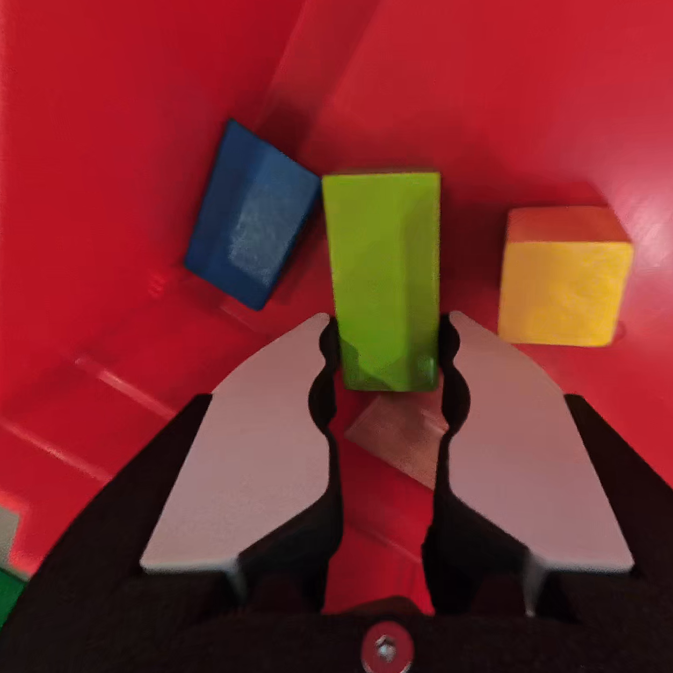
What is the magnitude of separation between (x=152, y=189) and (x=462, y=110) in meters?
0.084

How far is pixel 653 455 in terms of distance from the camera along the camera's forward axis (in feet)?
0.505

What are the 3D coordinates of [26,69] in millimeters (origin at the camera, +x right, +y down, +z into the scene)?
(-45, -39, 73)

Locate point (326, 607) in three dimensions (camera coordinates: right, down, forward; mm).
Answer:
(-1, 85, 134)

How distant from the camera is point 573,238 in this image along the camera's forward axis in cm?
9.9

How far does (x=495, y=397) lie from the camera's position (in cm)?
8.8

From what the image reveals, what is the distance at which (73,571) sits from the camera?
0.065 m

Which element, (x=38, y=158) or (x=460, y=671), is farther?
(x=38, y=158)

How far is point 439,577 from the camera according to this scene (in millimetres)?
145

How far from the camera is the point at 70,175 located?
3.72 inches

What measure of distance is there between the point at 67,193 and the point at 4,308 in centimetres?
3.1

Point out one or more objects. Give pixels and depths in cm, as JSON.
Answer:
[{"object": "yellow cube", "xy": [562, 281], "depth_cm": 10.2}, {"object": "blue block", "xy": [252, 219], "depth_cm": 13.5}, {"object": "red bin", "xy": [102, 58], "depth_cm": 8.1}, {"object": "upright green block", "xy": [381, 259], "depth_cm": 11.4}]

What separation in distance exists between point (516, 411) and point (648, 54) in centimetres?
9.2

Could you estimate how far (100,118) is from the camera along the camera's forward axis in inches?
3.55

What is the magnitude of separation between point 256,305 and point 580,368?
0.117 meters

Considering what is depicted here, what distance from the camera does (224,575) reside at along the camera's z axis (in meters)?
0.063
